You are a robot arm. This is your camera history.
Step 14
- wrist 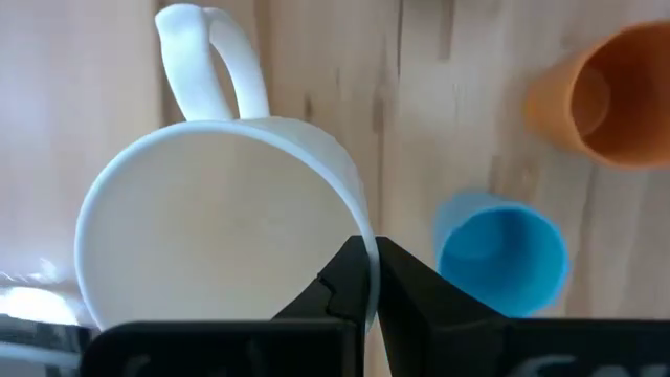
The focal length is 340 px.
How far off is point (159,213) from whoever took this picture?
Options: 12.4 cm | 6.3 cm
12.4 cm
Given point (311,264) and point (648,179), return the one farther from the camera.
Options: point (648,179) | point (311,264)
point (648,179)
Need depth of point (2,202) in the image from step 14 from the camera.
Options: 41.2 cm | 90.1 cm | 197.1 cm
41.2 cm
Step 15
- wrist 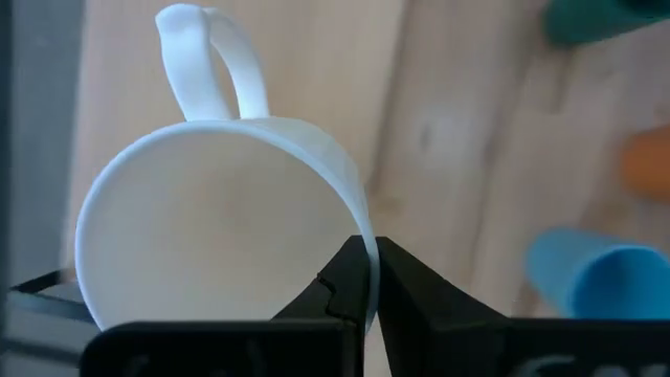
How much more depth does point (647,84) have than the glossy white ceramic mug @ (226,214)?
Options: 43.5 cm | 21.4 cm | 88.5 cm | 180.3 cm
21.4 cm
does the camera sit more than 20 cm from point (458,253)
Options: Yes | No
Yes
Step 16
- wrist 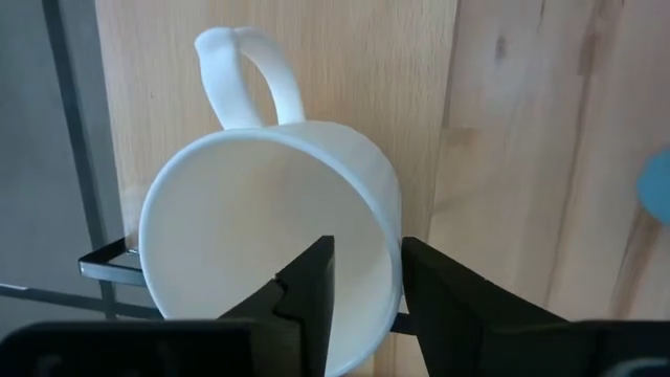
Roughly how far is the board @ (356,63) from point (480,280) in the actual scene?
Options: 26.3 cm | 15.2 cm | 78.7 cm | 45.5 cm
15.2 cm
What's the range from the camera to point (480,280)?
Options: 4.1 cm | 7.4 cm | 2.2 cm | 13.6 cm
7.4 cm
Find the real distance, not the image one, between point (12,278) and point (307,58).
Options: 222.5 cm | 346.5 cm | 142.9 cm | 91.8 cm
222.5 cm
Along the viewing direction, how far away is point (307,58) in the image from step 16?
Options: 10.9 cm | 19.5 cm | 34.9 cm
19.5 cm
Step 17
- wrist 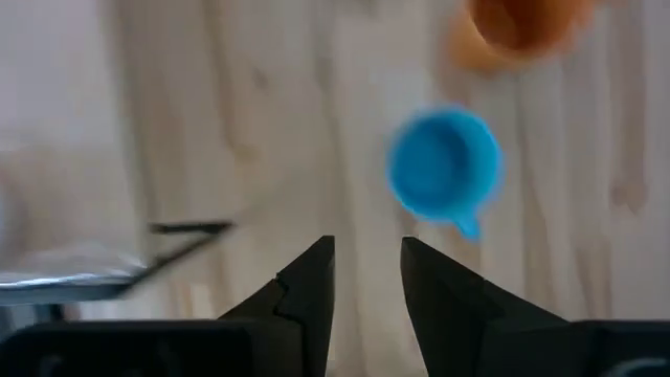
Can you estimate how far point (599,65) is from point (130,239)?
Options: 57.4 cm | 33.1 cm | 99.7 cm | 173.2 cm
57.4 cm
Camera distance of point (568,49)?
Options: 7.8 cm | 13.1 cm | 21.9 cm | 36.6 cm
36.6 cm
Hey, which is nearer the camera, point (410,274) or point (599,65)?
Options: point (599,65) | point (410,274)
point (410,274)
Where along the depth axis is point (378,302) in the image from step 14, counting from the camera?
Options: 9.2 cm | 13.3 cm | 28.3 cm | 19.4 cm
9.2 cm
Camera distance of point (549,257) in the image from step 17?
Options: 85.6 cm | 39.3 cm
39.3 cm
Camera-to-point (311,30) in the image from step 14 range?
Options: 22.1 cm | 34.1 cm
34.1 cm
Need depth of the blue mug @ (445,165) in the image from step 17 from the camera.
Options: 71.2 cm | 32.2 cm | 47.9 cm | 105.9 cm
32.2 cm
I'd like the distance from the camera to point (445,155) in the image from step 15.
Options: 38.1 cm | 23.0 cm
38.1 cm
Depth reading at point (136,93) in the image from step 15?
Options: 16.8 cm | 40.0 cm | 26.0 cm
40.0 cm
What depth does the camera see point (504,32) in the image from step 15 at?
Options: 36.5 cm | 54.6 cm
36.5 cm
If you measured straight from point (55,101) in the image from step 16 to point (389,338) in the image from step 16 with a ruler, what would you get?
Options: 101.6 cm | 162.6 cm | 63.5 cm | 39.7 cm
162.6 cm
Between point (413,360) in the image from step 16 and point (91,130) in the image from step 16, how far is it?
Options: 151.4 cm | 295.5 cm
151.4 cm
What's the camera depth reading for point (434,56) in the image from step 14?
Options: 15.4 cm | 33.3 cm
33.3 cm
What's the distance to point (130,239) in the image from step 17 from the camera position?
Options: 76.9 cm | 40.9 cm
40.9 cm
